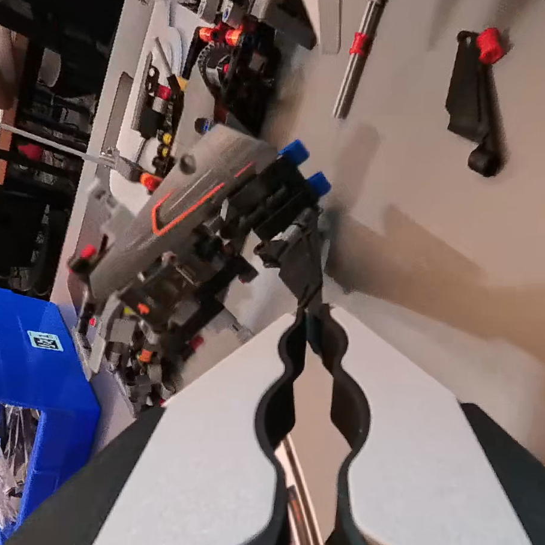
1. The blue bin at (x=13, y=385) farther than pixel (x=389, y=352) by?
around 0.32 metres
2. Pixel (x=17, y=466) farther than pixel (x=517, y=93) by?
around 0.30 metres
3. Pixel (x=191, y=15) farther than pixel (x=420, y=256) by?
around 0.24 metres
